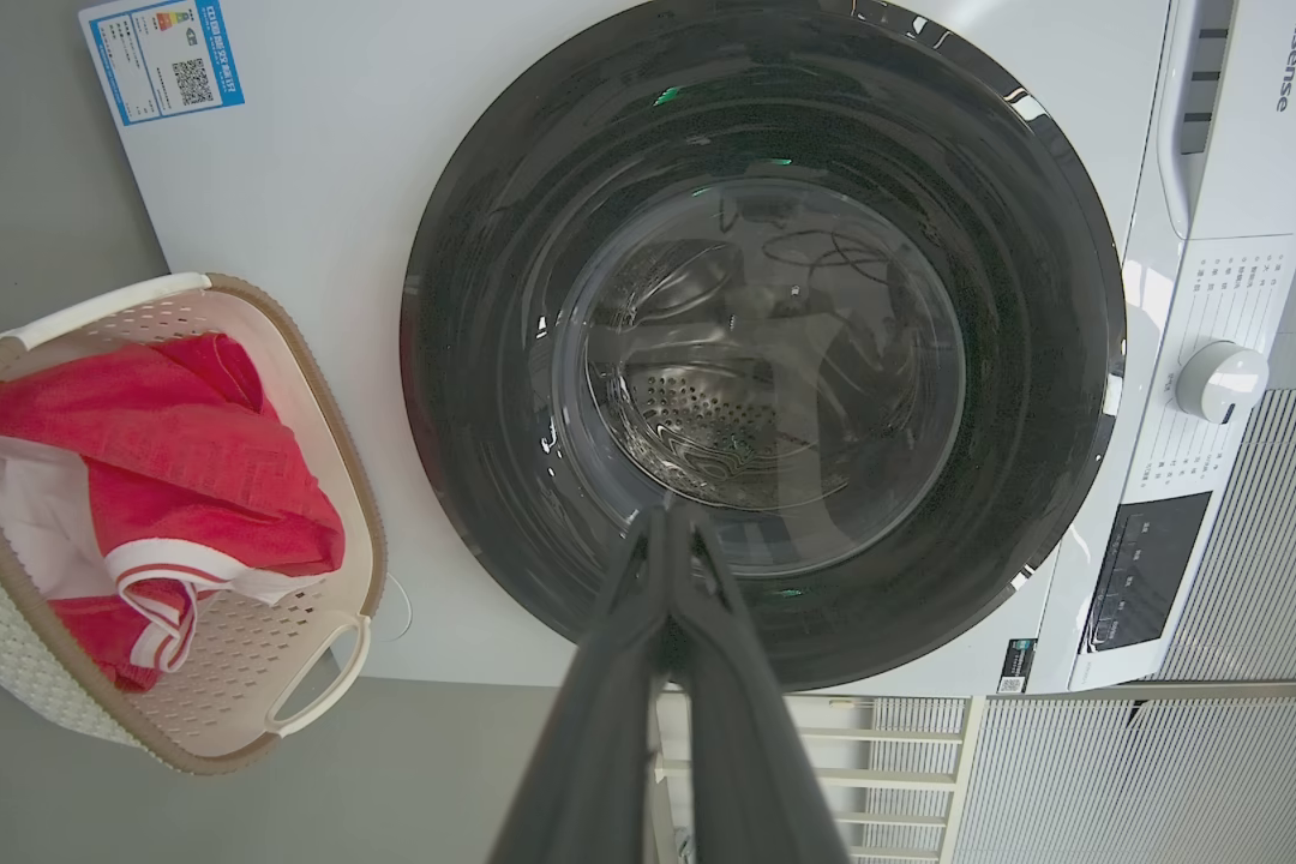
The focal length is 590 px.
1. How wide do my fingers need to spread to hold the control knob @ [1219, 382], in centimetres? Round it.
5 centimetres
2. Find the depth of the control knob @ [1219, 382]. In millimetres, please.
368 millimetres
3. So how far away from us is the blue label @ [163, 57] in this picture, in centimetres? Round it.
35 centimetres
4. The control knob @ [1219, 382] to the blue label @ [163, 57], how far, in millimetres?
703 millimetres
